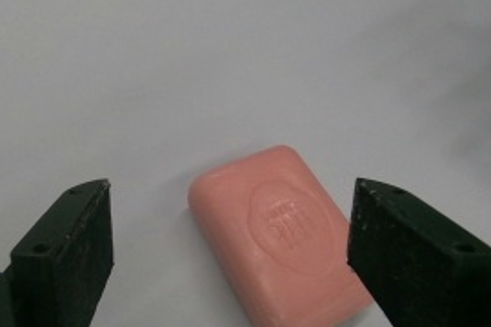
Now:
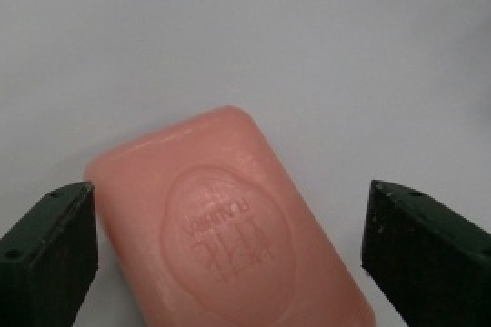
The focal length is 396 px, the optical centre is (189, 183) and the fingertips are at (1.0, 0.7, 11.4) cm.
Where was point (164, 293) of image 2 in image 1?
[253, 254]
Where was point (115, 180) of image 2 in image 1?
[214, 189]
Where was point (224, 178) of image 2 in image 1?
[284, 188]
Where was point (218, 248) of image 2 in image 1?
[284, 229]
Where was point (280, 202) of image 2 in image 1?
[320, 203]
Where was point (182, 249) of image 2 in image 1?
[262, 229]
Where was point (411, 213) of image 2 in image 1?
[392, 210]
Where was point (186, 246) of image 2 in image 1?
[264, 227]
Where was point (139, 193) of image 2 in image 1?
[231, 195]
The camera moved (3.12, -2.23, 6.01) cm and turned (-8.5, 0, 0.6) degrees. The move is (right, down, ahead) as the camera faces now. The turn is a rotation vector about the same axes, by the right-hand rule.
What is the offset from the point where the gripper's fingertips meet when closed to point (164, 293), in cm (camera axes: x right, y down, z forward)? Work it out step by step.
Same point in image 1: (253, 254)
Lens distortion: small
With the camera's turn undone = (253, 254) rotated by (8.5, 0, -0.6) degrees = (252, 194)
Parallax in y = 194 - 293 = -99 px
Pixels from centre = 194 - 183 = 11 px
Depth = (focal length × move down - pixels from centre × move ahead) / parallax = (396 × (-2.23) - 11 × 6.01) / (-99) = (-883.08 - 66.11) / (-99) = -949.19 / (-99) = 9.6 cm
Right of the camera = (x - centre x) × depth / focal length = (164 - 189) × 9.6 / 396 = -0.6 cm
Down from the camera = (y - centre y) × depth / focal length = (293 - 183) × 9.6 / 396 = 2.7 cm
Offset = (right, down, depth) - fingertips = (-0.6, 2.7, 9.6) - (1.0, 0.7, 11.4) = (-1.6, 2.0, -1.8) cm
Would closing now pinch that exact spot? maybe
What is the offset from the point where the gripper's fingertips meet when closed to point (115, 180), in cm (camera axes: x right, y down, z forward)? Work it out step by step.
Same point in image 1: (214, 189)
Lens distortion: small
With the camera's turn undone = (214, 189) rotated by (8.5, 0, -0.6) degrees = (214, 130)
Parallax in x = 214 - 115 = 99 px
Pixels from centre = 214 - 189 = 25 px
Depth = (focal length × move right - pixels from centre × move ahead) / parallax = (396 × 3.12 - 25 × 6.01) / 99 = (1235.52 - 150.25) / 99 = 1085.27 / 99 = 11.0 cm
Right of the camera = (x - centre x) × depth / focal length = (115 - 189) × 11.0 / 396 = -2.1 cm
Down from the camera = (y - centre y) × depth / focal length = (180 - 183) × 11.0 / 396 = -0.1 cm
Offset = (right, down, depth) - fingertips = (-2.1, -0.1, 11.0) - (1.0, 0.7, 11.4) = (-3.1, -0.8, -0.4) cm
Would closing now pinch that exact spot? maybe
